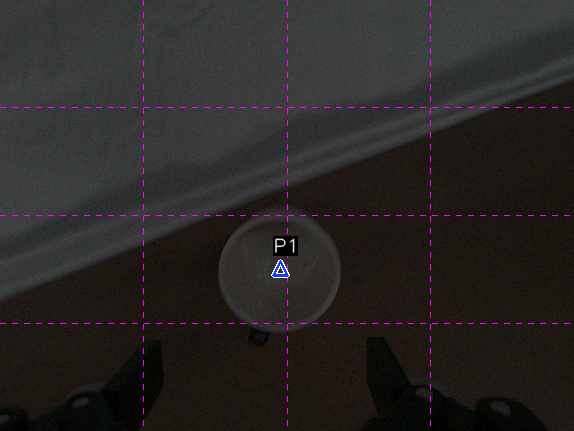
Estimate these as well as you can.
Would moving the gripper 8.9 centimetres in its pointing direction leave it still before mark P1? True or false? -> True.
